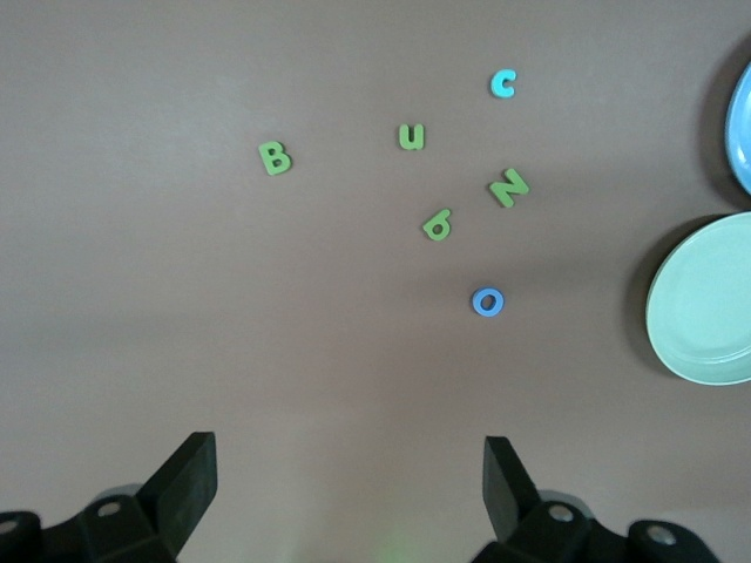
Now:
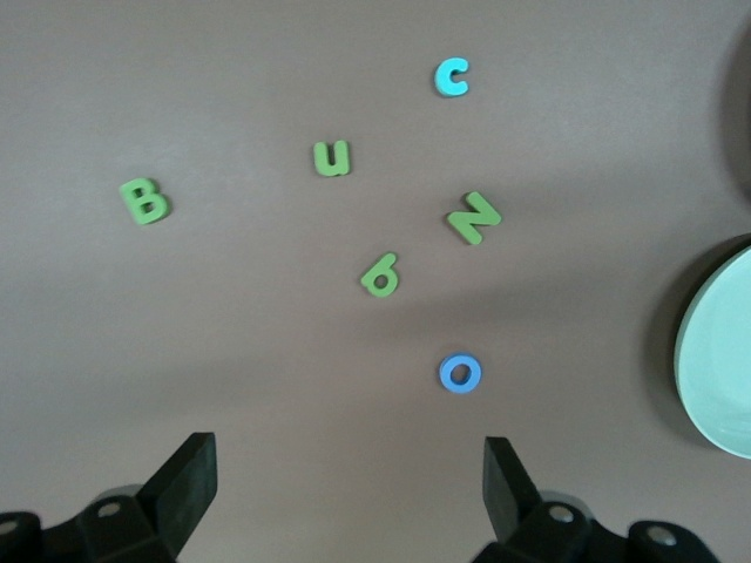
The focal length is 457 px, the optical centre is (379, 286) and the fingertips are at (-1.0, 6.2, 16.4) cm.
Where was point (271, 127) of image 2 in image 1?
[370, 110]
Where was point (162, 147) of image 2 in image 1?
[290, 119]
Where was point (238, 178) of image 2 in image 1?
[342, 146]
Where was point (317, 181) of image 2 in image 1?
[399, 152]
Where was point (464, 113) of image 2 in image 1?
[509, 110]
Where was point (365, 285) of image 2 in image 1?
[426, 231]
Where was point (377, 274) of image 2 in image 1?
[435, 223]
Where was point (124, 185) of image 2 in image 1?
[262, 146]
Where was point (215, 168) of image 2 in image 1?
[326, 137]
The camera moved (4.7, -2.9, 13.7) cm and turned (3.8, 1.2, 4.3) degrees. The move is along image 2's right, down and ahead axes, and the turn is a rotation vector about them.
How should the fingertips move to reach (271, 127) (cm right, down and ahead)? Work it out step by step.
Match in image 1: (370, 110)
Lens distortion: small
With the camera's turn undone = (370, 110) rotated by (-3.8, -1.2, -4.3) degrees = (349, 145)
Shift in x = 349 − 271 = 78 px
Pixels from centre = 349 − 379 = -30 px
Depth = (focal length × move right − pixels from centre × move ahead) ÷ shift = (457 × 4.7 − (-30) × 13.7) ÷ 78 = (2147.9 − (-411)) ÷ 78 = 2558.9 ÷ 78 = 32.8 cm
Right of the camera = (x − centre x) × depth ÷ focal length = (271 − 379) × 32.8 ÷ 457 = -7.8 cm
Down from the camera = (y − centre y) × depth ÷ focal length = (127 − 286) × 32.8 ÷ 457 = -11.4 cm
Offset = (right, down, depth) − fingertips = (-7.8, -11.4, 32.8) − (-1.0, 6.2, 16.4) = (-6.8, -17.6, 16.4) cm
Would the fingertips close on that exact spot? no
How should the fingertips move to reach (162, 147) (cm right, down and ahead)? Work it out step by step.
Match in image 1: (290, 119)
Lens distortion: small
With the camera's turn undone = (290, 119) rotated by (-3.8, -1.2, -4.3) degrees = (271, 159)
Shift in x = 271 − 162 = 109 px
Pixels from centre = 271 − 379 = -108 px
Depth = (focal length × move right − pixels from centre × move ahead) ÷ shift = (457 × 4.7 − (-108) × 13.7) ÷ 109 = (2147.9 − (-1479.6)) ÷ 109 = 3627.5 ÷ 109 = 33.3 cm
Right of the camera ≈ -16.0 cm
Down from the camera ≈ -10.3 cm
Offset = (right, down, depth) − fingertips = (-16.0, -10.3, 33.3) − (-1.0, 6.2, 16.4) = (-15.0, -16.5, 16.9) cm
Would the fingertips close on that exact spot? no
